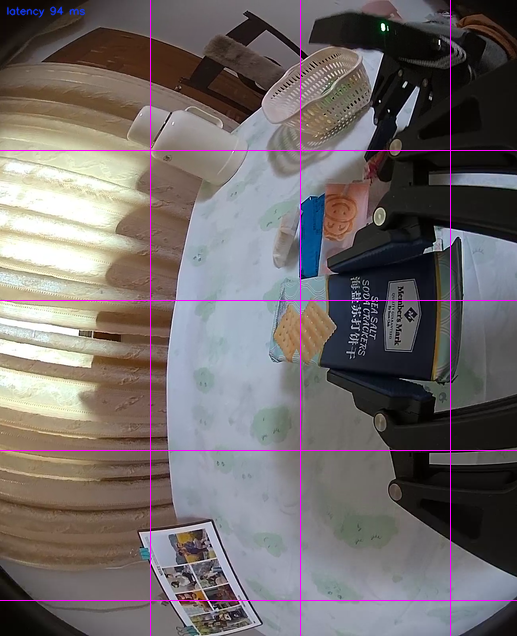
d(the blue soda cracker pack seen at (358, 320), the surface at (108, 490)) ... 985 mm
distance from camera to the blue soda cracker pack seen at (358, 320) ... 108 mm
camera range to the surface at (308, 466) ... 217 mm
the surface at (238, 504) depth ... 282 mm
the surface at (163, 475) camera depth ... 757 mm
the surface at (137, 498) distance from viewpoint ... 634 mm
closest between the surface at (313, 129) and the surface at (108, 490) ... The surface at (313, 129)
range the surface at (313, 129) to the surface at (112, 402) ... 959 mm
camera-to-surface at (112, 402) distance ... 712 mm
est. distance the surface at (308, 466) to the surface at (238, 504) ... 163 mm
